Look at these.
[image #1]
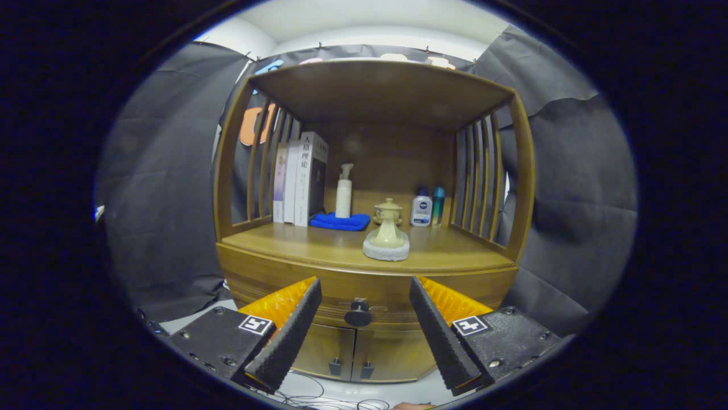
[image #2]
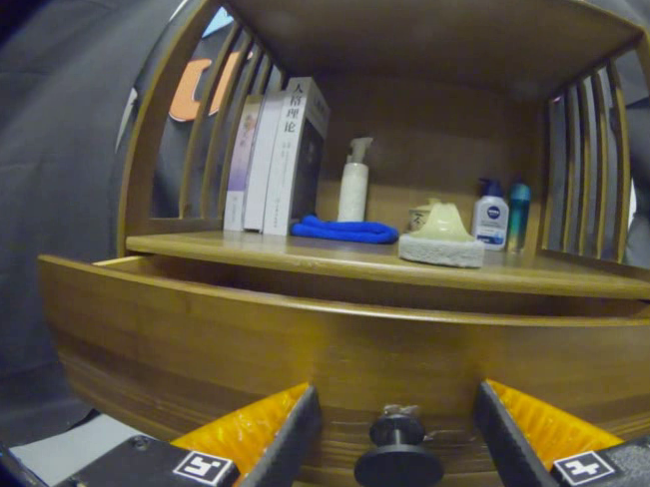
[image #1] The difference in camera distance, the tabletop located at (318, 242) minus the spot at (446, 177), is -25.9 cm.
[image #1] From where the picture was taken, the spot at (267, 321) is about 6.5 cm away.
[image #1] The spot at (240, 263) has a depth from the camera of 24.4 cm.
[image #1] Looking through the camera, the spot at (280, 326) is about 7.0 cm away.
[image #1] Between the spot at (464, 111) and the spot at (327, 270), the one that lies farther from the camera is the spot at (464, 111).
